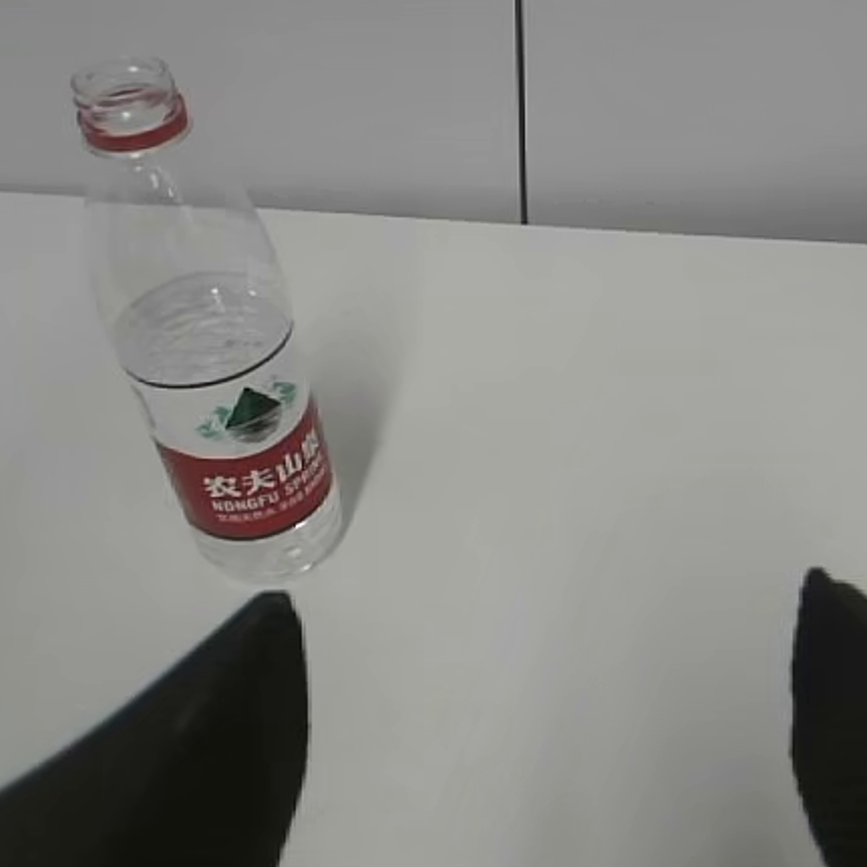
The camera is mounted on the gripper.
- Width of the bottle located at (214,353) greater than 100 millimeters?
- no
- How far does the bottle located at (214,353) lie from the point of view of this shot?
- 349 millimeters
